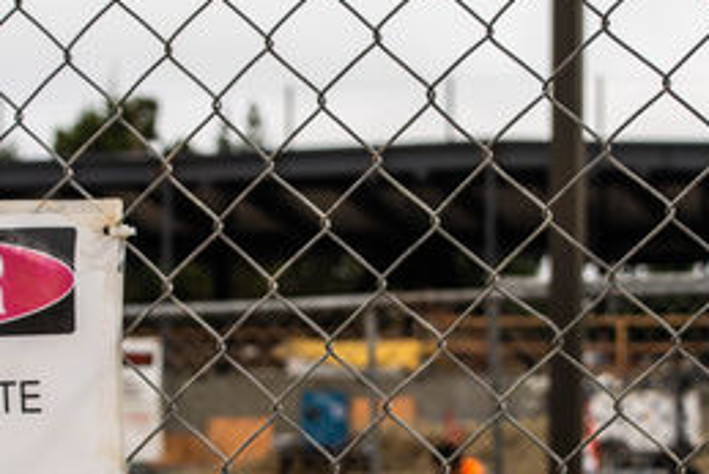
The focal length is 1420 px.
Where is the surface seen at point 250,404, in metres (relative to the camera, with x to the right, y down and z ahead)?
(-0.82, 1.31, 11.11)

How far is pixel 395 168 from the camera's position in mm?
22461

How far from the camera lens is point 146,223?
27.7 meters

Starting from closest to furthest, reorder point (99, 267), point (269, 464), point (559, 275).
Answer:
1. point (99, 267)
2. point (559, 275)
3. point (269, 464)

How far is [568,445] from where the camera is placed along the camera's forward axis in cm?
574

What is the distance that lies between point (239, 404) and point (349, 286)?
1948 centimetres

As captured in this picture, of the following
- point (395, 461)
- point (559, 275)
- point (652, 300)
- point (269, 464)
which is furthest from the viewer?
point (395, 461)

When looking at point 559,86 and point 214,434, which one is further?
point 214,434

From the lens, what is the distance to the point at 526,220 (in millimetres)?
27073

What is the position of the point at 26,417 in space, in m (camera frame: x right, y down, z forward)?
(-0.43, 0.23, 1.84)

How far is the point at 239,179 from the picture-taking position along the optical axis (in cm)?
2437

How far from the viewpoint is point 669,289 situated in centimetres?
640

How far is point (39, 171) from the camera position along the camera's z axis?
21775 millimetres

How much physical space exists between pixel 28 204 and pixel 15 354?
0.65ft

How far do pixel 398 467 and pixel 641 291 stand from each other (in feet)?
38.1

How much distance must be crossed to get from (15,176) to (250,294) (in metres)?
9.69

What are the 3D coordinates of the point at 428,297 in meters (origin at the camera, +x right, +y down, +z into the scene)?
(0.33, 0.27, 6.41)

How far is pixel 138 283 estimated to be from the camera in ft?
89.5

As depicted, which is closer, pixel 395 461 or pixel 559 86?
pixel 559 86

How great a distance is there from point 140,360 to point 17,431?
5452 millimetres

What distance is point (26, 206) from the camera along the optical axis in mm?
1861

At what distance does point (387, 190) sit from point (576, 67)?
1812 cm
